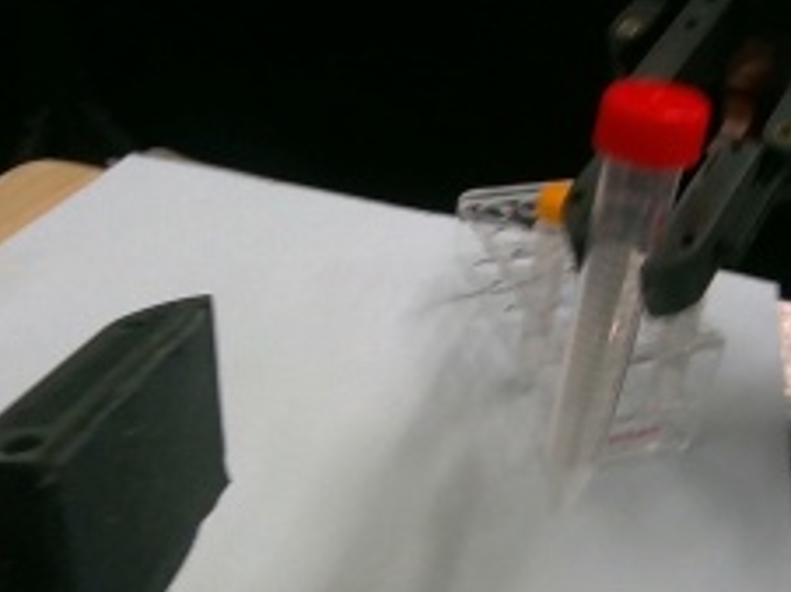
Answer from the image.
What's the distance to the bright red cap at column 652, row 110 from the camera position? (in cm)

14.5

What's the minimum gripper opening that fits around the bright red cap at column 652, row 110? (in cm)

2.0

